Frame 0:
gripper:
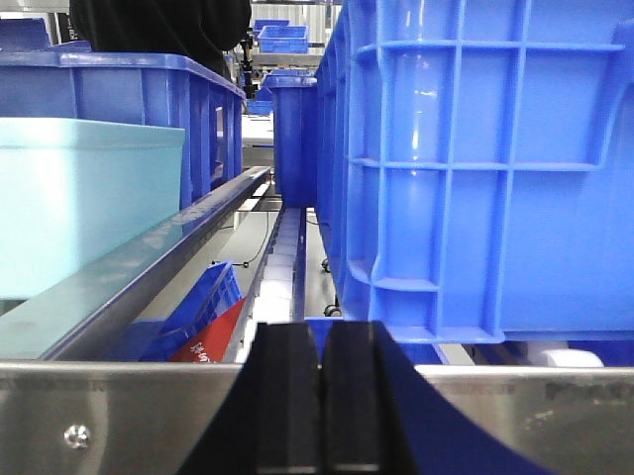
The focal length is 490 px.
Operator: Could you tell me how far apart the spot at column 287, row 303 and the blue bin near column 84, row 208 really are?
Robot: 14.1 cm
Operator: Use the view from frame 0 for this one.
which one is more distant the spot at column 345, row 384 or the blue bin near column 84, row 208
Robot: the blue bin near column 84, row 208
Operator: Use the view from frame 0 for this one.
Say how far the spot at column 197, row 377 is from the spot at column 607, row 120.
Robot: 21.0 cm
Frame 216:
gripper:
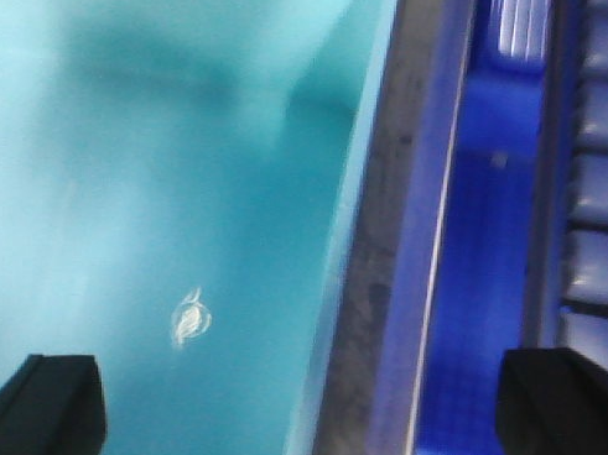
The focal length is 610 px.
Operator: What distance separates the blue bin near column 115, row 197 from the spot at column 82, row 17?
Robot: 7.4 cm
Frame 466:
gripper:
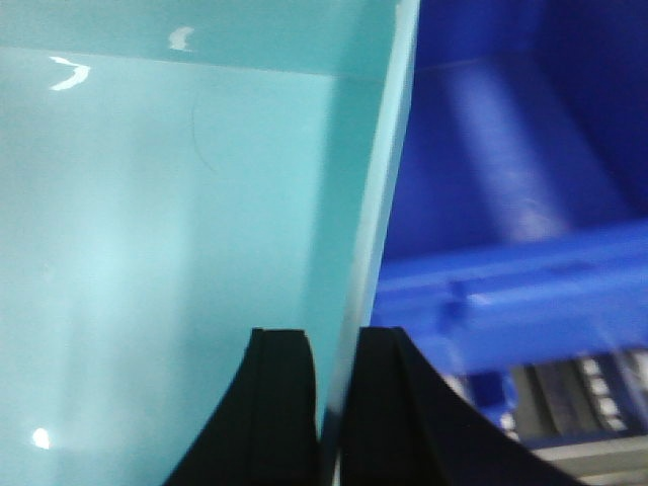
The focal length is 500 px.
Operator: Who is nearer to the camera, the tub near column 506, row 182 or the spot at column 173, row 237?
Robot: the spot at column 173, row 237
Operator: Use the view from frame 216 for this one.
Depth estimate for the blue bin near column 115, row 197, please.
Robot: 26.0 cm
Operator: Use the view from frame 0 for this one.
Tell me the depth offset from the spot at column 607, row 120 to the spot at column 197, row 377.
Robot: -4.0 cm
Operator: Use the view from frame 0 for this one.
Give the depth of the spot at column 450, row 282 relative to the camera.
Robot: 24.5 cm
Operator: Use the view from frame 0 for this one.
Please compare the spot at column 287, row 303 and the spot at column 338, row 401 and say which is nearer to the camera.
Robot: the spot at column 338, row 401
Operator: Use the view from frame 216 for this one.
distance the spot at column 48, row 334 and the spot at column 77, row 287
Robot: 2.1 cm
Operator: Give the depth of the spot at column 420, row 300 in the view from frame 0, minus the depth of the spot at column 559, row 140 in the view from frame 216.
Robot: -3.8 cm
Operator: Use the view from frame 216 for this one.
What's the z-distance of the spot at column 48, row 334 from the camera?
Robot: 24.2 cm
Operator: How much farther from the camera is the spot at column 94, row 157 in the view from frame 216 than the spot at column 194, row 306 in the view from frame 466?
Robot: 5.6 cm
